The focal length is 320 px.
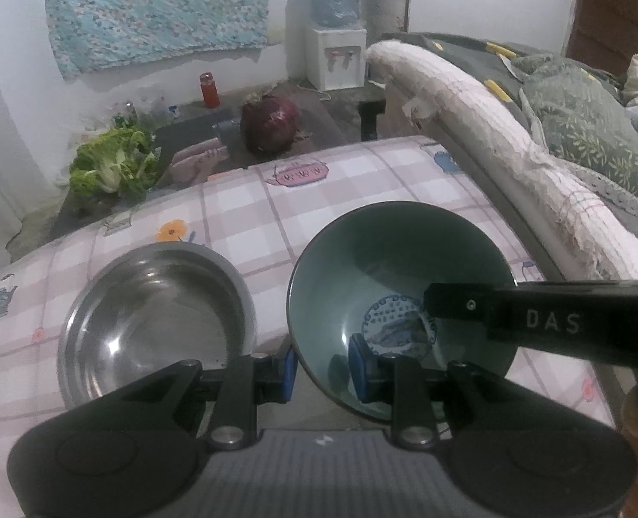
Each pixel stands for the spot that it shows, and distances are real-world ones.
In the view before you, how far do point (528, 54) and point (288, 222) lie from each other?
2.336 feet

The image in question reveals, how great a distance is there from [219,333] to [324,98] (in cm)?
159.6

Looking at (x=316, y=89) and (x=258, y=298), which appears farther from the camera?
(x=316, y=89)

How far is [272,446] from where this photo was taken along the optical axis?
0.186ft

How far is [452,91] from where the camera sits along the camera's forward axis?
0.388 metres

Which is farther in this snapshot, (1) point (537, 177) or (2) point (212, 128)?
(2) point (212, 128)

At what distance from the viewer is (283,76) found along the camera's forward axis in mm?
1710

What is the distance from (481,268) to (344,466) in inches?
5.32

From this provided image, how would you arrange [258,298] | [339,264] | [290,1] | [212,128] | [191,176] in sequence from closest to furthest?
[339,264] → [258,298] → [191,176] → [212,128] → [290,1]

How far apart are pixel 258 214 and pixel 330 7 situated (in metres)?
1.519

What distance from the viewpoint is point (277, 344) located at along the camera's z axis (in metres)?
0.241

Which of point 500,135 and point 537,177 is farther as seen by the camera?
point 500,135

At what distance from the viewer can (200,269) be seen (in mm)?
244

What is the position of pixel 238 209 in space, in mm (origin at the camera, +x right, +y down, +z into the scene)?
(-86, -53, 336)

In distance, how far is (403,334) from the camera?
173 mm

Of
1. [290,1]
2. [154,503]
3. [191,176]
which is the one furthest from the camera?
[290,1]

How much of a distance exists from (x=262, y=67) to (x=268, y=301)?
180.5 cm

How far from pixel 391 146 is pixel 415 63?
7.65 inches

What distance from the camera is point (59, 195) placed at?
1.206 m

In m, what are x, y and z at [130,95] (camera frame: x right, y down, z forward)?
(-1.089, -0.947, 1.446)

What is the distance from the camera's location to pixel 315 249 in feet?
0.533

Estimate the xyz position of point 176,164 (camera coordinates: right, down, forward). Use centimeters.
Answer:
(-24.3, -16.3, 49.6)

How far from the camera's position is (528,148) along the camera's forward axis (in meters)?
0.307
